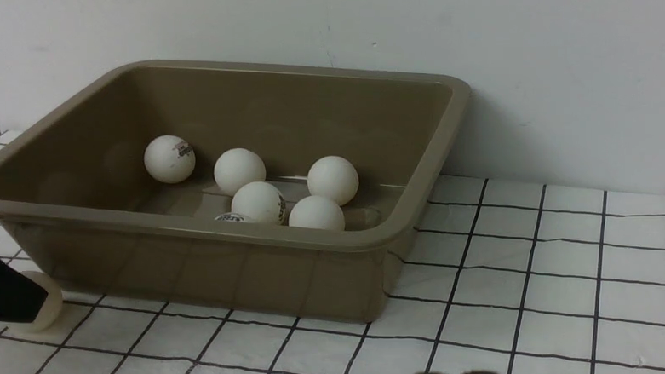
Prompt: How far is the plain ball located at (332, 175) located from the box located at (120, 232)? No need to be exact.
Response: Straight line: 18 centimetres.

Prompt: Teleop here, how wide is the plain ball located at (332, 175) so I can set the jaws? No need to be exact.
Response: Around 4 centimetres, I'd say.

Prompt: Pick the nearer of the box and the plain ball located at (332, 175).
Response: That would be the box.

